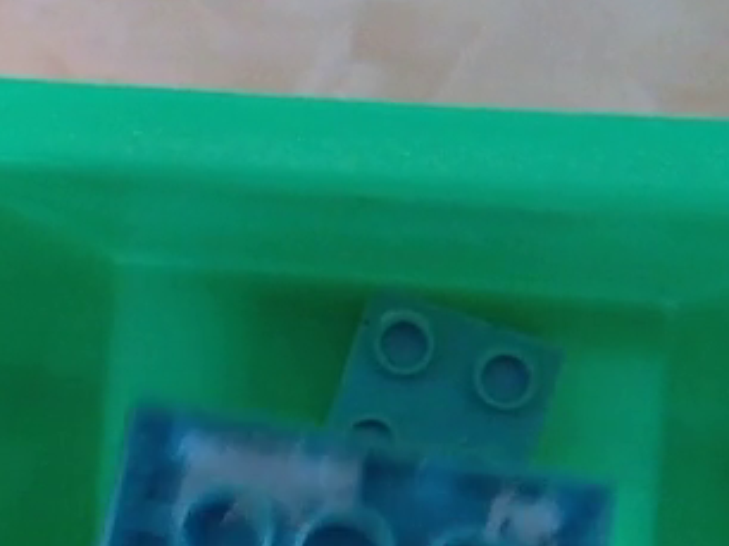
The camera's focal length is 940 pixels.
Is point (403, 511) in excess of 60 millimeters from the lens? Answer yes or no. Yes.
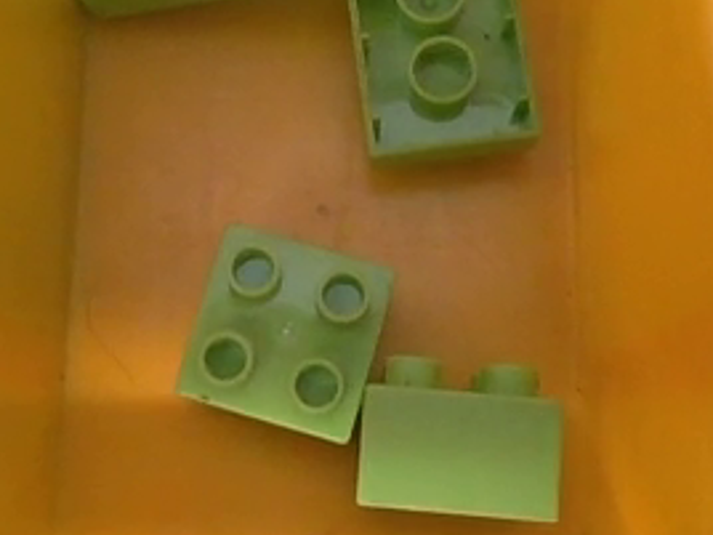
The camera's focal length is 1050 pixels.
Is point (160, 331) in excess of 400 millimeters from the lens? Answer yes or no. No.
